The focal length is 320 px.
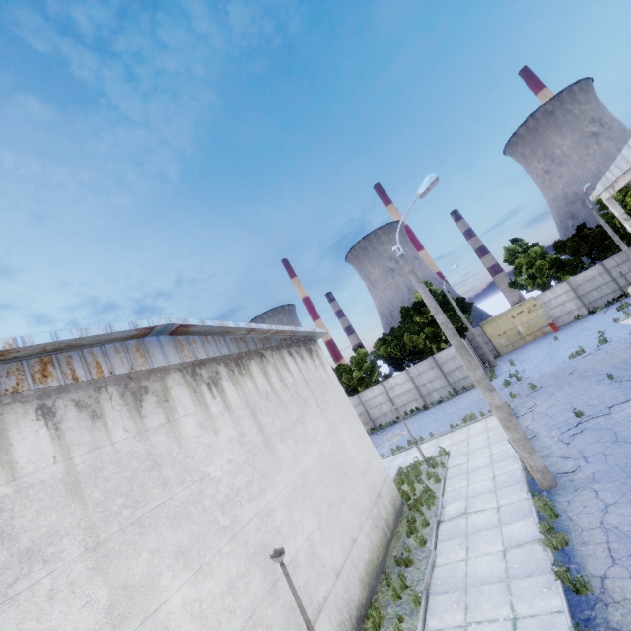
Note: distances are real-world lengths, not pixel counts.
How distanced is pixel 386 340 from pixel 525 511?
1025 inches

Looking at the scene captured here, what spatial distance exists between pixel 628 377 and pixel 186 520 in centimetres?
1777

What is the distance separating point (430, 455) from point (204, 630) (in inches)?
561

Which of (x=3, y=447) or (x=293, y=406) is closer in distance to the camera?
(x=3, y=447)

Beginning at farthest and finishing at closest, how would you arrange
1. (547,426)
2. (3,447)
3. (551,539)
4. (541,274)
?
(541,274) → (547,426) → (551,539) → (3,447)

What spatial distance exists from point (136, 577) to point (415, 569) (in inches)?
306

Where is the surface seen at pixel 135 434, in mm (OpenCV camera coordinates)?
(-3558, 2349, 6238)

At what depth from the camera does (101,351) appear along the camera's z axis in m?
6.58

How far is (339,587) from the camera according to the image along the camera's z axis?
27.0 feet

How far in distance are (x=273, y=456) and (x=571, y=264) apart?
38.8 meters

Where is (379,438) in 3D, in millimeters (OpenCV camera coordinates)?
(5423, 10468, 26906)

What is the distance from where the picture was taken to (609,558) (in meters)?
6.47

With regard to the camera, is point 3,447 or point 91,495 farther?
point 91,495

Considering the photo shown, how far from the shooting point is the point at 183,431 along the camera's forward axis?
23.3ft

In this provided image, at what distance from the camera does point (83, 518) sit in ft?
16.3

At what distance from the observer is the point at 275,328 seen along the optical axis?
11406 mm

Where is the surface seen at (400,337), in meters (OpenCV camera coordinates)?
(9.26, 2.41, 34.25)

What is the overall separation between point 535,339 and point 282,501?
109 ft

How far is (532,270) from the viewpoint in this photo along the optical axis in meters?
40.4

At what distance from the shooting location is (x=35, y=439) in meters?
5.00

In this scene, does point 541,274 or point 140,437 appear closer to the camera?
point 140,437

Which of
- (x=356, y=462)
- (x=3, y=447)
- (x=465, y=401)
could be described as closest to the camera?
(x=3, y=447)

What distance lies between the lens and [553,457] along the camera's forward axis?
1086cm
